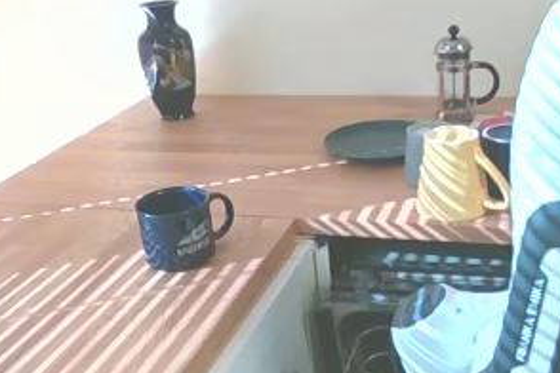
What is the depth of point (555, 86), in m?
0.61
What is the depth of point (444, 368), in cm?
78.3
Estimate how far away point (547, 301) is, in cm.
64.3
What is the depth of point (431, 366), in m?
0.78
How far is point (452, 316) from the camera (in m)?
0.78
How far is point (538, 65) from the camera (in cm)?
62.4
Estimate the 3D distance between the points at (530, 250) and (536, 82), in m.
0.14
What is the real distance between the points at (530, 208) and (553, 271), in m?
0.06
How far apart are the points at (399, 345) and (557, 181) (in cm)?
26.6
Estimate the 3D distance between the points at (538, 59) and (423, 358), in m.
0.33
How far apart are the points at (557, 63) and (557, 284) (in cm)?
18.4
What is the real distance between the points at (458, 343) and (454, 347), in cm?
0.6
